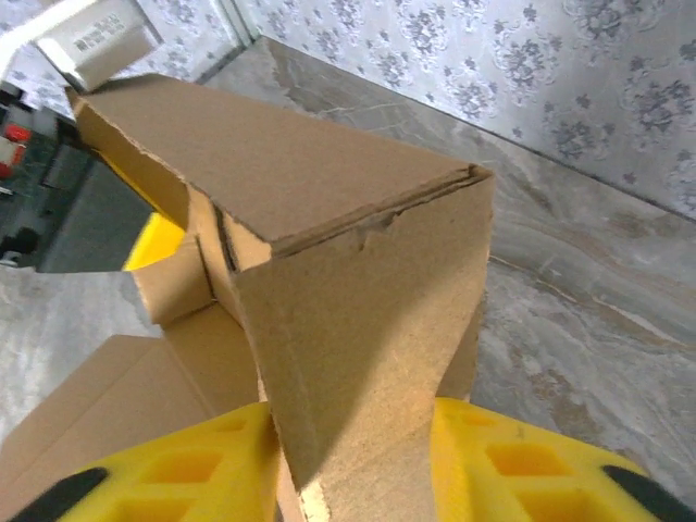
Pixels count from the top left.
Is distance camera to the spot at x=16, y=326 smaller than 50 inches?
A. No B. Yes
B
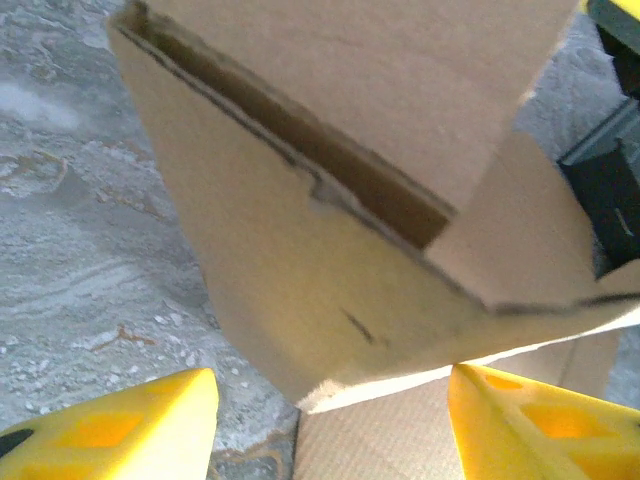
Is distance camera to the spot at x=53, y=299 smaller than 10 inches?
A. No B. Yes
B
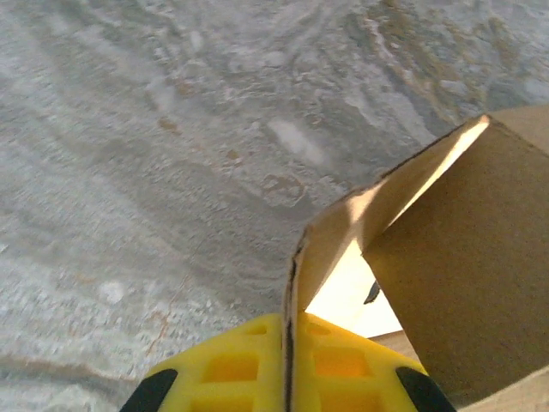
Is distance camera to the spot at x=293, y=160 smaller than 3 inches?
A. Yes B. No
B
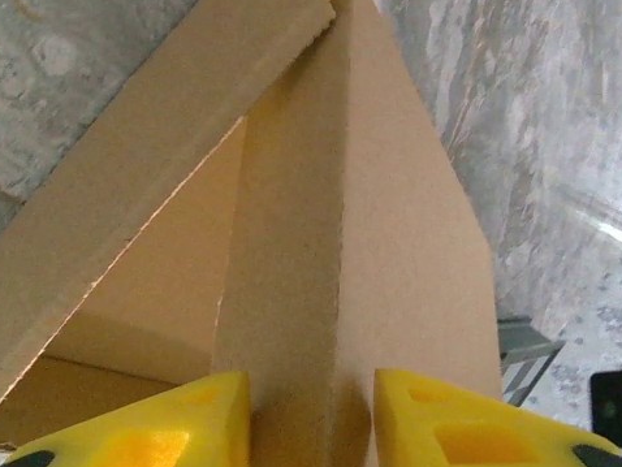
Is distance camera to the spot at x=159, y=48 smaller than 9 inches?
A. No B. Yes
B
